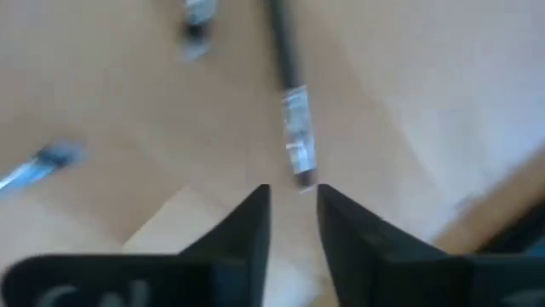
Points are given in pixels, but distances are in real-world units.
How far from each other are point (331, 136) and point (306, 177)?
0.084ft

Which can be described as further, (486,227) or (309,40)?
(486,227)

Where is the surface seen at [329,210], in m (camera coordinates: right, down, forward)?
(0.018, 0.018, 0.089)

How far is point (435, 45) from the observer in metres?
0.137

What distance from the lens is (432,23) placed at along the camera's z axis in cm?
13.3

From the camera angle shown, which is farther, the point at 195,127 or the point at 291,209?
the point at 291,209

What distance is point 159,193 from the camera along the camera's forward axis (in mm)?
136

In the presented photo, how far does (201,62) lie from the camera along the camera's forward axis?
118 mm

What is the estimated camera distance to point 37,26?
103 mm

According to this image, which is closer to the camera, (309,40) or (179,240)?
(309,40)

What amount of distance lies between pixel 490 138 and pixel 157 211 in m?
0.196

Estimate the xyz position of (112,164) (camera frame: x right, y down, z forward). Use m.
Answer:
(-0.073, 0.005, 0.126)

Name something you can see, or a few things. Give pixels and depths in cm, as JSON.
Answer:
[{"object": "dark brush", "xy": [295, 136], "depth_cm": 14.0}]

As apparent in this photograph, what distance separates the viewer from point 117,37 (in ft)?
0.357

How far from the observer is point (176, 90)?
12.0 cm

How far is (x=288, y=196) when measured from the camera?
0.151m

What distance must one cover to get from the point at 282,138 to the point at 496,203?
0.161 m

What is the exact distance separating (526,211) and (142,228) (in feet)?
0.827
